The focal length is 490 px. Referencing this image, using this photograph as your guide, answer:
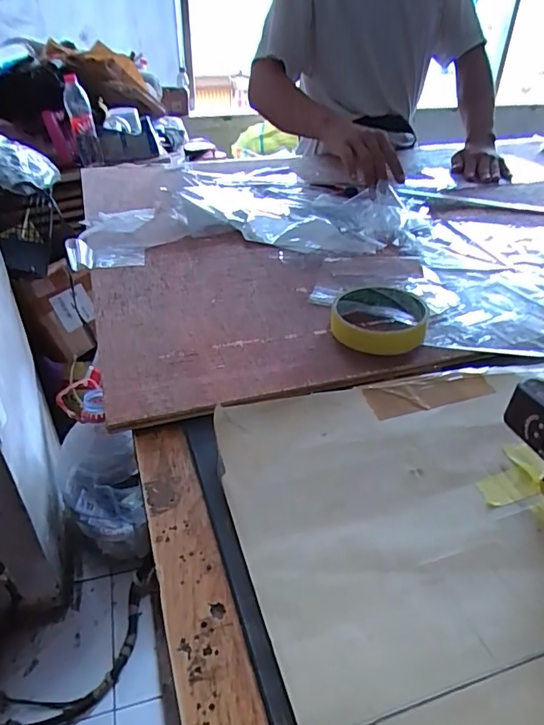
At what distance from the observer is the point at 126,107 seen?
1.356 metres

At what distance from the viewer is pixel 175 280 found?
1.721ft

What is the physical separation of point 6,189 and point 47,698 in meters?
1.027

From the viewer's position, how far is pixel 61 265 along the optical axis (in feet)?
3.904

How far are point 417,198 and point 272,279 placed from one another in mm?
369

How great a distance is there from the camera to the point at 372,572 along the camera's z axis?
0.857 ft

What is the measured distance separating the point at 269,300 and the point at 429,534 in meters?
0.278

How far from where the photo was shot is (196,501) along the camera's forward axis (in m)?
0.302

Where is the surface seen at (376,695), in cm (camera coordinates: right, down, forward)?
(4.5, 14.3, 21.3)

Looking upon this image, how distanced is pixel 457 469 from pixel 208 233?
0.447 m

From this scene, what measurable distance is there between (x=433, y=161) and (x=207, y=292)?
2.309ft

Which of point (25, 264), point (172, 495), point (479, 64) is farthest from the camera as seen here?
point (25, 264)

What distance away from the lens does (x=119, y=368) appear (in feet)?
1.265

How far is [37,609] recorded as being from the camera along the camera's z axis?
1104 millimetres

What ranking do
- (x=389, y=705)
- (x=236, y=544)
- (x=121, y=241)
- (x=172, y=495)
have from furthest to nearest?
(x=121, y=241)
(x=172, y=495)
(x=236, y=544)
(x=389, y=705)

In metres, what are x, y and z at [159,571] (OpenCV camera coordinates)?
(-0.060, 0.111, 0.264)

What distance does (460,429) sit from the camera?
0.345 meters

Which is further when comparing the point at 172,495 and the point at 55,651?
the point at 55,651

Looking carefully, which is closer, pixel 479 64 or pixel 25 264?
pixel 479 64

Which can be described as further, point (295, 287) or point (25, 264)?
point (25, 264)

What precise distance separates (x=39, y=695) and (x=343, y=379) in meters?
1.021

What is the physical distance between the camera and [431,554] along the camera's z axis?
10.62 inches

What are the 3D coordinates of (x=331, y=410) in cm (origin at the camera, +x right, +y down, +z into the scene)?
(4.2, 3.4, 34.7)
